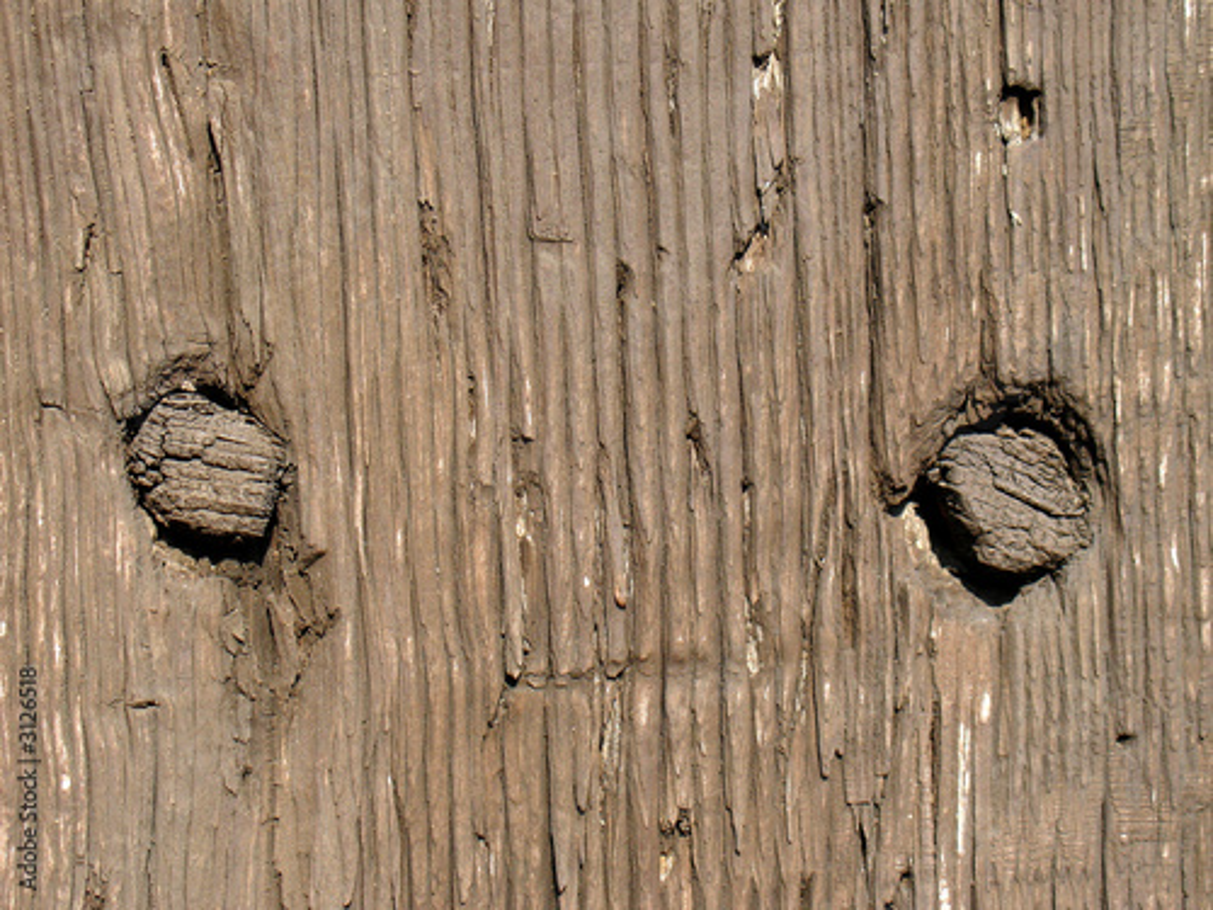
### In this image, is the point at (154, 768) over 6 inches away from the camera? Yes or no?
yes

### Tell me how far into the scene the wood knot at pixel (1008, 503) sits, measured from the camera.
Roughly 11 inches from the viewpoint.

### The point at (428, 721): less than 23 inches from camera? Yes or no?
yes

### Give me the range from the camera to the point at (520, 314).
Somewhere near 10 inches.

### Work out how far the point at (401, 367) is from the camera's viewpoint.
10 inches from the camera.

